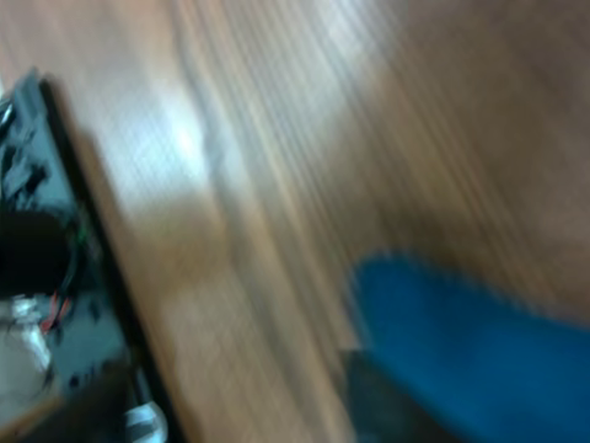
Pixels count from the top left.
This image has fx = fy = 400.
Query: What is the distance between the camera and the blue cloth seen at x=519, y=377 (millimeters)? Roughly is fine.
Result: Approximately 193 millimeters
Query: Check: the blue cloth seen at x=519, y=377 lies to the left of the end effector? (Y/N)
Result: N
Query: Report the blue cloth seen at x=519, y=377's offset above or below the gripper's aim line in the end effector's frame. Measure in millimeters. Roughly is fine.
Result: Down by 78 millimeters
